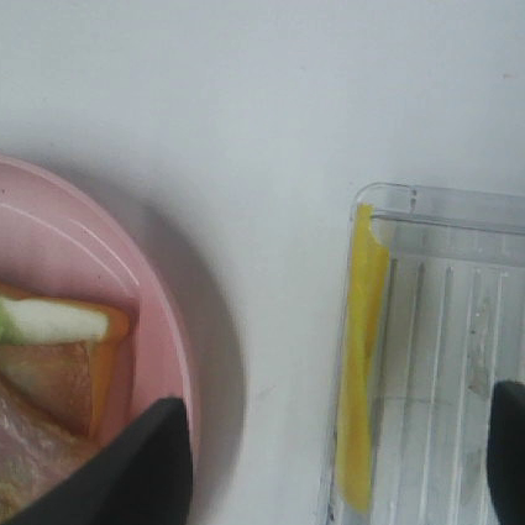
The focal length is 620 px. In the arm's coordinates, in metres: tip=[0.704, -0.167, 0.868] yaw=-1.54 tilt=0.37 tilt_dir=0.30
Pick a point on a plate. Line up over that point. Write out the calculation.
Plate: pixel (15, 225)
Where the gripper would land: (345, 374)
Offset right in the picture ~ -0.140 m
Offset up in the picture ~ 0.049 m
Picture right, in the arm's axes = (cos(yaw), sin(yaw)) = (cos(-1.54), sin(-1.54)) = (0.031, -1.000)
Picture up, in the arm's axes = (-sin(yaw), cos(yaw)) = (1.000, 0.031)
Move = offset right * picture right + offset up * picture up = -0.140 * (0.031, -1.000) + 0.049 * (1.000, 0.031) = (0.045, 0.142) m
New position = tip + move = (0.704, -0.167) + (0.045, 0.142) = (0.749, -0.025) m
Distance to move = sqrt(0.045**2 + 0.142**2) = 0.149 m
Lined up before the move (within 0.02 m)? 0.149 >= 0.02, so no
